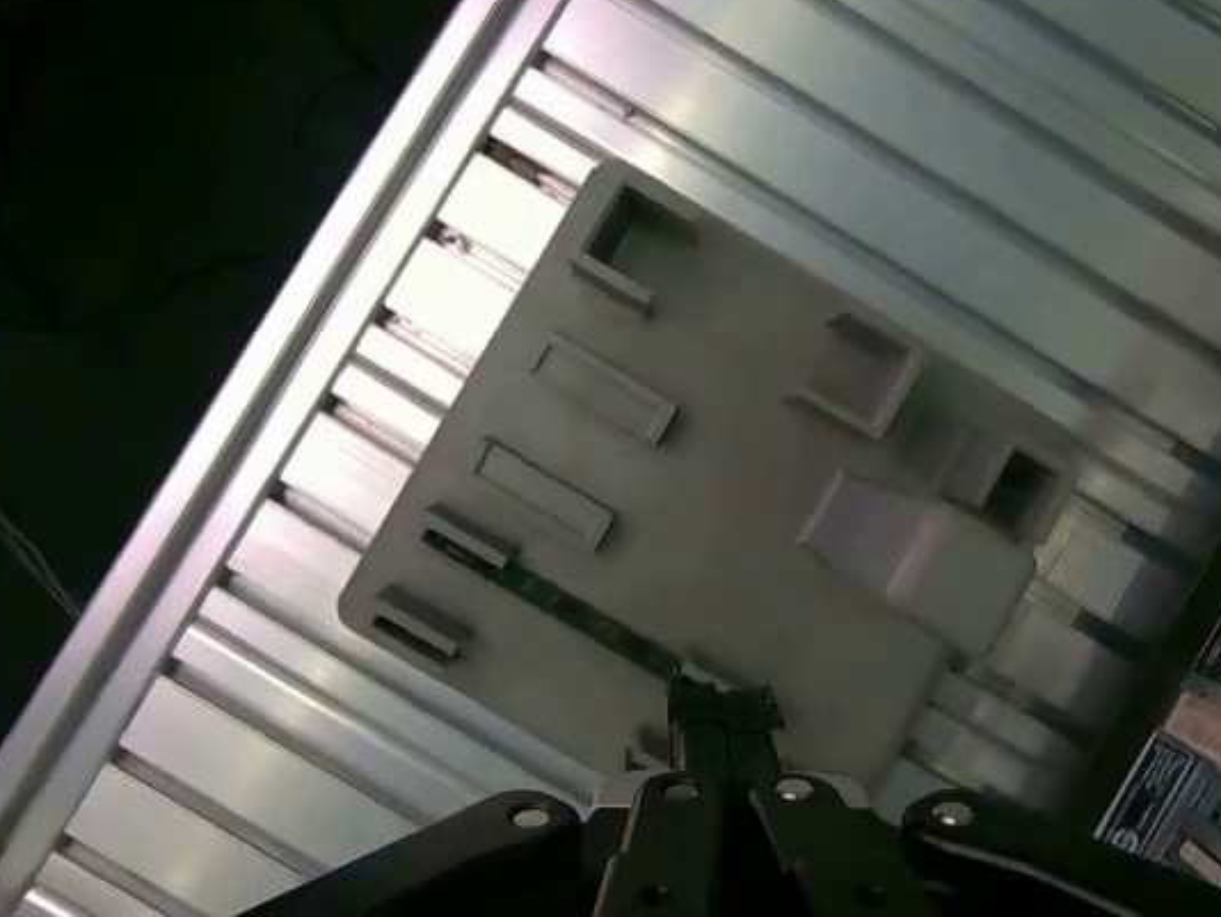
**Question:** Do you know how wide the grey moulded holder tray at x=593, y=538 is?
1. 6.5 centimetres 2. 21.7 centimetres 3. 11.9 centimetres
**Answer:** 2

**Question:** From the camera, how far is the grey moulded holder tray at x=593, y=538?
1. 50.7 centimetres 2. 33.5 centimetres
**Answer:** 2

